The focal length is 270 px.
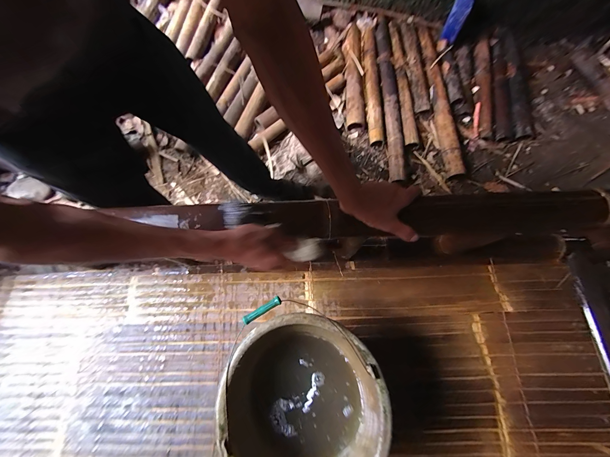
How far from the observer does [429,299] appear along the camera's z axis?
0.666 m

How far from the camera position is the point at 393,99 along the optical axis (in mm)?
1234

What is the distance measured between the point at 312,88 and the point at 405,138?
99.5 centimetres

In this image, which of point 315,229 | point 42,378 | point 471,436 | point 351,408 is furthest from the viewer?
point 42,378

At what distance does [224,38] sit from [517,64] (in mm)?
1492

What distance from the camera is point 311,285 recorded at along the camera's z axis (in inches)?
27.18

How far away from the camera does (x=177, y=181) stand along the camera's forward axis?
4.046ft

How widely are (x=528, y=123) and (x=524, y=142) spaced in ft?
0.353

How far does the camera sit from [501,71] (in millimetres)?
1330

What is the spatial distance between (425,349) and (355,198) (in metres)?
0.453

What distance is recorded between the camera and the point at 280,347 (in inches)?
22.01

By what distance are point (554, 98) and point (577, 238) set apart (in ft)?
3.565

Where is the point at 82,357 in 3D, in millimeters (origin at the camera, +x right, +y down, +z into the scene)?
(-547, 318, 667)

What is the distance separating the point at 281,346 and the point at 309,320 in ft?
0.396

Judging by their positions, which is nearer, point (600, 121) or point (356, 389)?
point (356, 389)

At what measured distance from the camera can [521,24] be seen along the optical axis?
1360mm

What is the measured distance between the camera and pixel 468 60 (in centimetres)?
133.0

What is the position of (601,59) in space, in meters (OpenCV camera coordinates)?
(1.415, -0.806, 1.296)

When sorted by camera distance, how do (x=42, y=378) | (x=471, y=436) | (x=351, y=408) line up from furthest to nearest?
(x=42, y=378), (x=471, y=436), (x=351, y=408)

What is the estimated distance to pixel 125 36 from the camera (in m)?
0.511

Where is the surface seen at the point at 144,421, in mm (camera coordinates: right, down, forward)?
(-363, 436, 614)

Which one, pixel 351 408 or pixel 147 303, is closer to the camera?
pixel 351 408

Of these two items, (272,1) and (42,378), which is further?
(42,378)
